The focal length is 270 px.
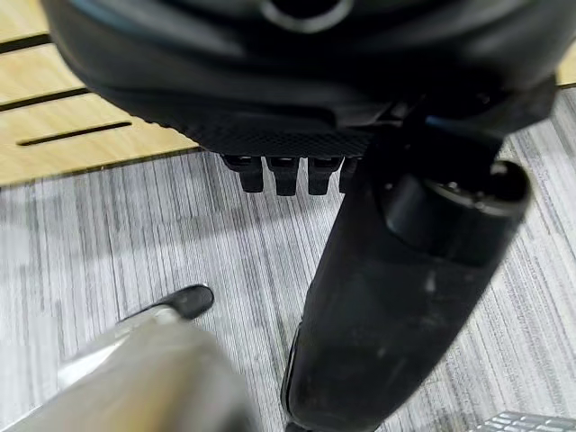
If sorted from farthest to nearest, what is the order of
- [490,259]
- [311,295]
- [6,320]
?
[6,320], [311,295], [490,259]

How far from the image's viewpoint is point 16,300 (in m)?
0.562

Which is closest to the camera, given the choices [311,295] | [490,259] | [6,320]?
[490,259]

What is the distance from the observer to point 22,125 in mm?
410

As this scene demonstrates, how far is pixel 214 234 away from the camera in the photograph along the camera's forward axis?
611 mm

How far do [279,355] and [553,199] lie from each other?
0.791 metres

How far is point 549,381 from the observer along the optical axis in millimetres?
609

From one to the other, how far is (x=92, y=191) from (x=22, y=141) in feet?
0.593

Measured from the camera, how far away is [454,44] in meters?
0.040

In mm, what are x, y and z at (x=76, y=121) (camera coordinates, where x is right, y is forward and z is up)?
(-360, 434, 169)

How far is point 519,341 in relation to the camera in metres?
0.627

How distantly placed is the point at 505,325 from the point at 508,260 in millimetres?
154

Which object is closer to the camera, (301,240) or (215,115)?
(215,115)

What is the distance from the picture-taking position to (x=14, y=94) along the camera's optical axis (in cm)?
35.3

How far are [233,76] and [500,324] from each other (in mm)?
795

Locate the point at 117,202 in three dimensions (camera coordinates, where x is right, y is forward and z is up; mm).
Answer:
(-416, 615, 57)

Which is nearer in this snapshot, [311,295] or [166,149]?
[311,295]

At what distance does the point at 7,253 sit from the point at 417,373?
84.1 cm

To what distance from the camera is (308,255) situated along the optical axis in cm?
61.4

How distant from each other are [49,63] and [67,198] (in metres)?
0.383

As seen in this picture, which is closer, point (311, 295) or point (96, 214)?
point (311, 295)

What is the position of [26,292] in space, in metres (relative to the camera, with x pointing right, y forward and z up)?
(-0.579, 0.566, -0.135)

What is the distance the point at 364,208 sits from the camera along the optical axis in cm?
5.3
